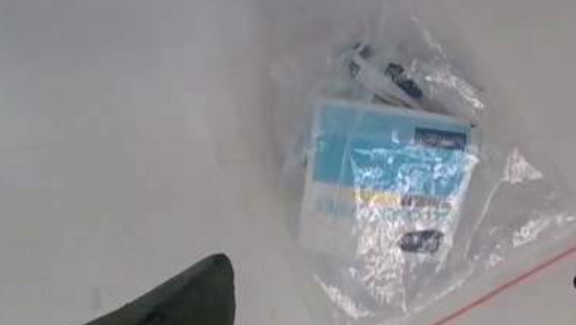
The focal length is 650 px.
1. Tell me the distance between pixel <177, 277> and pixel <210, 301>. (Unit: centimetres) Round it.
Approx. 1 cm
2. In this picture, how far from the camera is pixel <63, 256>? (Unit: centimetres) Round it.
Approx. 24 cm
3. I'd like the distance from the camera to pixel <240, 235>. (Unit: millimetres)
Approx. 224 mm
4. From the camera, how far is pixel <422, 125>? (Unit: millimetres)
Approx. 187 mm
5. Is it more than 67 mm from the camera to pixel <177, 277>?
Yes
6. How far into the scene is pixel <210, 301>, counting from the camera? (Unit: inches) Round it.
Approx. 5 in
